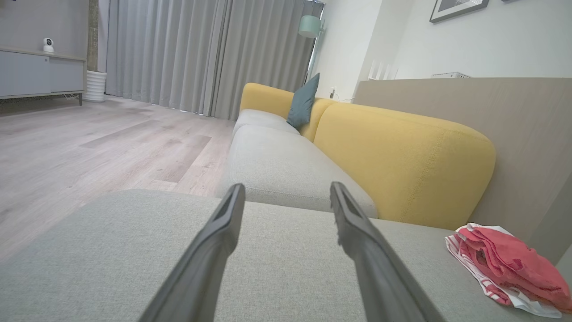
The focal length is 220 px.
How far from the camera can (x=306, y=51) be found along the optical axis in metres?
3.518

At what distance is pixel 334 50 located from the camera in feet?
8.434

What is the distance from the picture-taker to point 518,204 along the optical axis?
66.8cm

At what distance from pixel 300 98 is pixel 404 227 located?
5.606 ft

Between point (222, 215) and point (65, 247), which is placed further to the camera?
point (65, 247)

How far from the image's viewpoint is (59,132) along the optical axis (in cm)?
151.2

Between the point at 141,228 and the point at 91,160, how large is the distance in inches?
51.35

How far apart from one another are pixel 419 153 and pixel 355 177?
0.349 m

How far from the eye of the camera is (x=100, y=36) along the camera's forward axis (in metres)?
2.812

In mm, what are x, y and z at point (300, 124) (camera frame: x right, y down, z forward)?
(133, -423, 1986)

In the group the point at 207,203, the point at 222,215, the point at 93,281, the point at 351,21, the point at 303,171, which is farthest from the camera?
the point at 351,21

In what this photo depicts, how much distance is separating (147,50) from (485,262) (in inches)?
162.91

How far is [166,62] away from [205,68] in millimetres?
569

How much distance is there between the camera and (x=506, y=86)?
0.758 meters

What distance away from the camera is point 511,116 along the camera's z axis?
0.730 meters

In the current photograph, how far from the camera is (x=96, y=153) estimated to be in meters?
1.346

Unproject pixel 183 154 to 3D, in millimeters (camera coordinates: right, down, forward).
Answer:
(-808, -132, 1727)

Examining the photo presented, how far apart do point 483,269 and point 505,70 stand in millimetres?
1118

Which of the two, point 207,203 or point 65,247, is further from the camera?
point 207,203

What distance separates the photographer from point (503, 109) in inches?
29.87

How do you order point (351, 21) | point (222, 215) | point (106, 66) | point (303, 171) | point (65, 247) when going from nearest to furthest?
1. point (222, 215)
2. point (65, 247)
3. point (303, 171)
4. point (351, 21)
5. point (106, 66)

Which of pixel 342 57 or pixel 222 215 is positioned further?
pixel 342 57

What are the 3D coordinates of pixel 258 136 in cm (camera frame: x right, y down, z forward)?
(-15.6, -19.1, 122.6)
